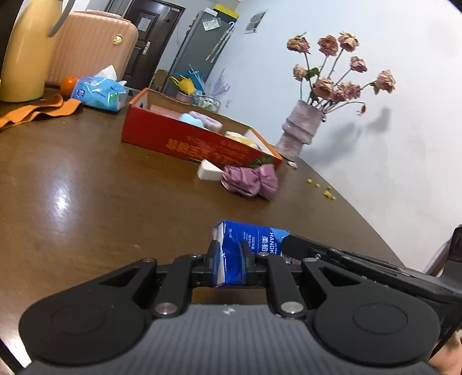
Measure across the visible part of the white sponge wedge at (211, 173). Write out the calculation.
True span ≈ 4.5 cm
Edges: (198, 167), (221, 178)
Apparent span = √((221 - 198)² + (178 - 167)²) = 25 px
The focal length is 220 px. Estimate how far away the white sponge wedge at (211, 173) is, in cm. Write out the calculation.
Depth = focal length · true span / apparent span = 220 · 4.5 / 25 = 39.6 cm
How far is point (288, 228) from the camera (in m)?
0.368
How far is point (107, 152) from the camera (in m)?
0.298
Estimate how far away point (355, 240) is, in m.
0.473
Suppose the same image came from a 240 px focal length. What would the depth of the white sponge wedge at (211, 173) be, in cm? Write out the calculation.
Depth = focal length · true span / apparent span = 240 · 4.5 / 25 = 43.2 cm
